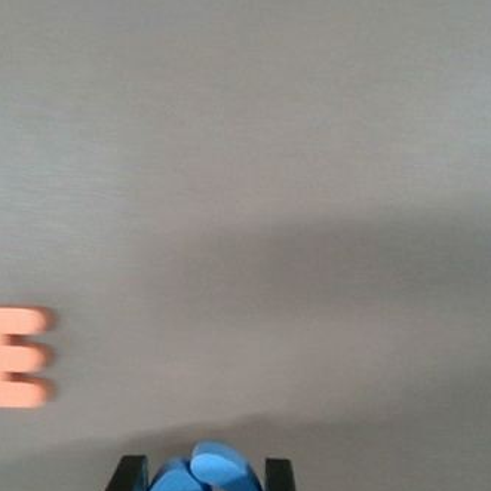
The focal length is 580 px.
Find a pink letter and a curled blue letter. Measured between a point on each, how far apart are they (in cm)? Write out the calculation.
Pink letter: pixel (3, 361), depth ~ 17.8 cm
Curled blue letter: pixel (181, 490), depth ~ 15.0 cm
Gap in the image plane ~ 6.6 cm
Depth gap = 17.8 - 15.0 = 2.8 cm
Distance = sqrt(gap in the image plane**2 + depth gap**2) = sqrt(6.6**2 + 2.8**2) = 7.2 cm
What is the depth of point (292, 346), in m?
0.188
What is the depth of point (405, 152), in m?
0.183
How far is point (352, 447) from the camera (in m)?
0.192
